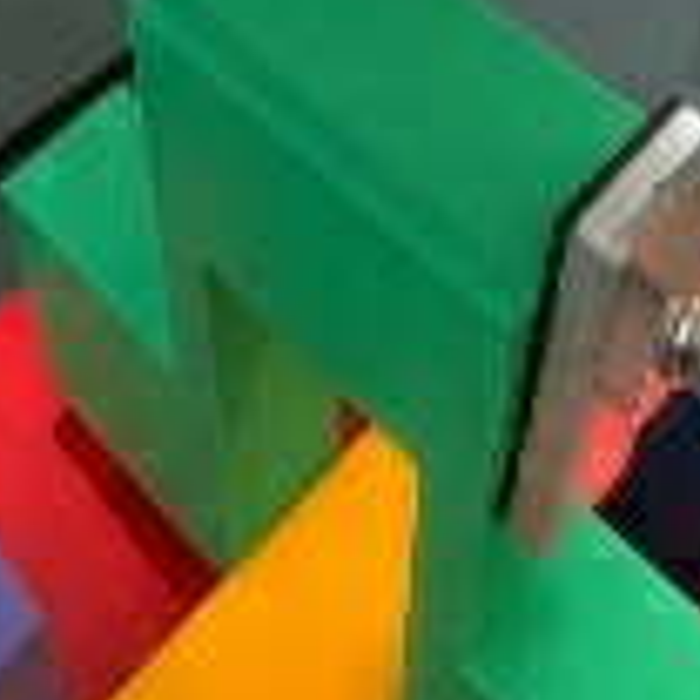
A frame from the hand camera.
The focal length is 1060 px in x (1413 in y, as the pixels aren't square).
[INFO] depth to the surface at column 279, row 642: 19.4 centimeters.
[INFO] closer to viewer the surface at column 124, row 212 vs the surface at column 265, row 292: The surface at column 265, row 292.
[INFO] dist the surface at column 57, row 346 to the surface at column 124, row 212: 3.4 centimeters.
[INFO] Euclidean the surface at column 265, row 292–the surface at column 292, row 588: 6.4 centimeters.
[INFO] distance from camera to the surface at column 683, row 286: 10.6 centimeters.
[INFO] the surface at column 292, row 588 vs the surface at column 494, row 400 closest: The surface at column 494, row 400.
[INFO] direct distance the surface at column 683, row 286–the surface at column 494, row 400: 2.4 centimeters.
